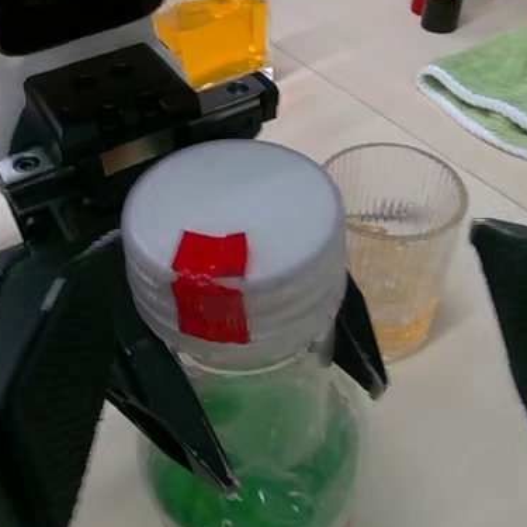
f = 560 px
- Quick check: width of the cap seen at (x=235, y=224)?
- approx. 3.6 cm
